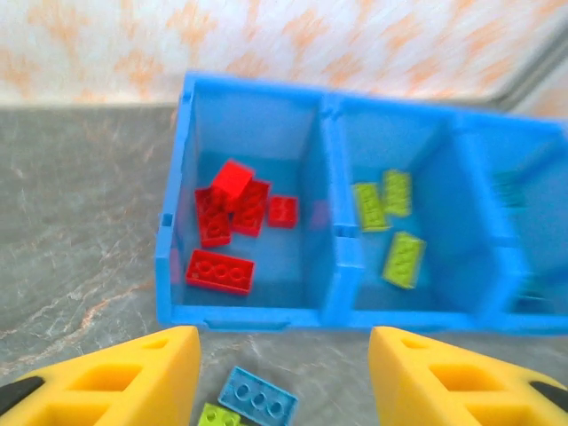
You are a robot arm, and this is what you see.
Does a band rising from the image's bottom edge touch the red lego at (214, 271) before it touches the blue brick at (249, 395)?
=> No
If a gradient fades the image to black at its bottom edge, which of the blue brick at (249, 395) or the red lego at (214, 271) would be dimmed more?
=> The blue brick
